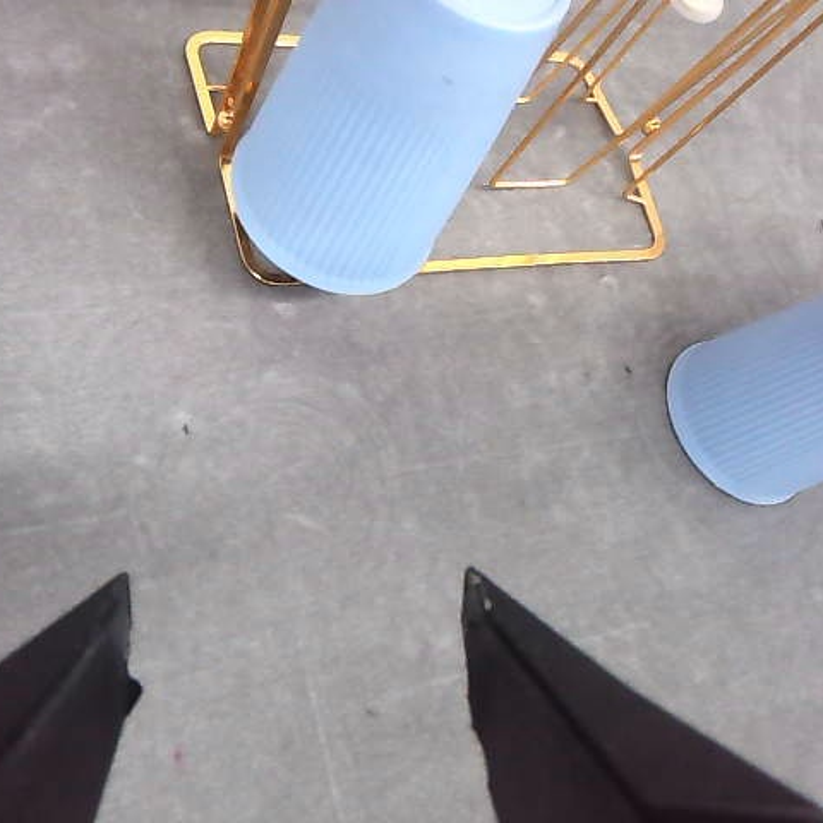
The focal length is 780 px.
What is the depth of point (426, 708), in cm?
28.6
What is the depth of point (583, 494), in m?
0.341
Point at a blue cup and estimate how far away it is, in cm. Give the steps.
Pixel: (383, 115)
Opposite edges: (290, 58), (479, 166)
Apparent span = √((479 − 290)² + (166 − 58)²) = 218 px
Physical span ≈ 6.9 cm
Distance = focal length × physical span / apparent span = 780 × 6.9 / 218 = 24.7 cm
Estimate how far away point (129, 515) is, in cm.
27.7
